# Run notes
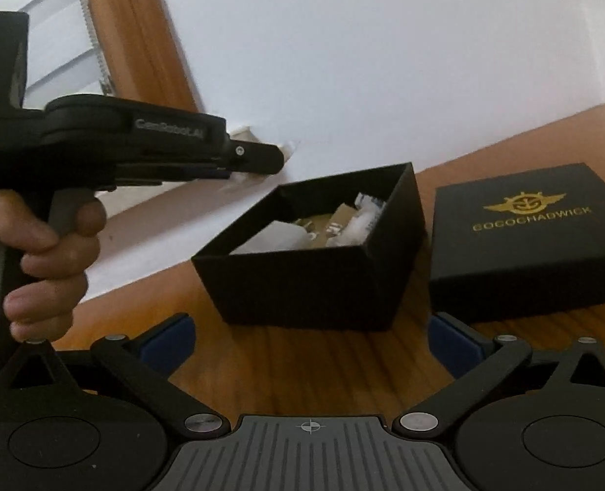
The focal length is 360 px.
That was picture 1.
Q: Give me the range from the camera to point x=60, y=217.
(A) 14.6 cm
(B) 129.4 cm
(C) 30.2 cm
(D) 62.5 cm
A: (A)
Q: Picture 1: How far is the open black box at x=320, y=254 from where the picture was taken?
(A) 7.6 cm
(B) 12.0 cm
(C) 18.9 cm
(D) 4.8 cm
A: (C)
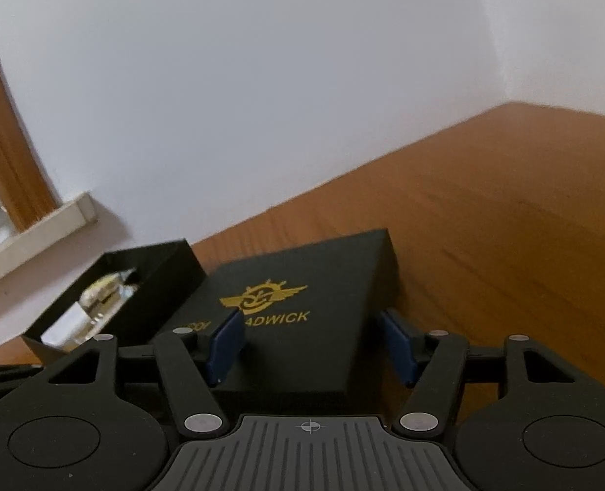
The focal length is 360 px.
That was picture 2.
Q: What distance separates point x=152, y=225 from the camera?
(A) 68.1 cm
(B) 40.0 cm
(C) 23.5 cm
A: (B)
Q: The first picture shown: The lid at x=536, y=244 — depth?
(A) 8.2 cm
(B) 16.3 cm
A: (B)
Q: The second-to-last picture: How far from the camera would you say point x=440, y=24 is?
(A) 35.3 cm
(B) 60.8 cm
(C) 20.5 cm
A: (A)
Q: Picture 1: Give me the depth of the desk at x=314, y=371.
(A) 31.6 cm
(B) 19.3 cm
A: (B)
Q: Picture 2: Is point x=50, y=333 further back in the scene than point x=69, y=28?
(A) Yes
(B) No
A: (B)
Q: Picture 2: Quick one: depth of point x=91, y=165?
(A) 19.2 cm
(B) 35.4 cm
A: (B)
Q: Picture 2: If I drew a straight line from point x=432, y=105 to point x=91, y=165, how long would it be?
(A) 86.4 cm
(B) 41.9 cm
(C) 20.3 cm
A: (B)
